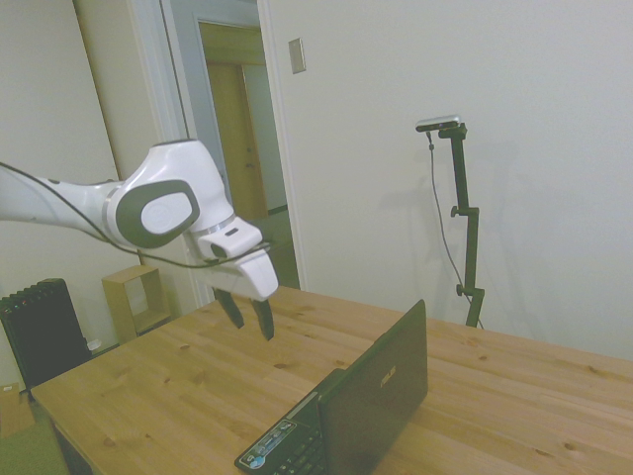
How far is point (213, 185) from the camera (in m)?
0.577
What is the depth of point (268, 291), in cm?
59.3
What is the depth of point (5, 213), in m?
0.473
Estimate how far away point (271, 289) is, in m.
0.596
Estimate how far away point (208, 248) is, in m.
0.587
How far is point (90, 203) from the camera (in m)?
0.559
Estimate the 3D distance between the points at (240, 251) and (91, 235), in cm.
22.1
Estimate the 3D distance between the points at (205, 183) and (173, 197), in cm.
6.1
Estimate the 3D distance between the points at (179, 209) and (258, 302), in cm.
19.9
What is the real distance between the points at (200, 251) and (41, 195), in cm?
21.7
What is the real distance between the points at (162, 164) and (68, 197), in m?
0.140
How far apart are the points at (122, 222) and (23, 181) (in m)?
0.136
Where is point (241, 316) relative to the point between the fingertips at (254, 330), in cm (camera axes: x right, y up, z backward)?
-2.8, 2.0, -2.6
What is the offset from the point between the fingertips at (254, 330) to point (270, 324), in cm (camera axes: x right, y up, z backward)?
3.4, 2.0, 4.2
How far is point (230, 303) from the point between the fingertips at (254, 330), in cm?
6.5
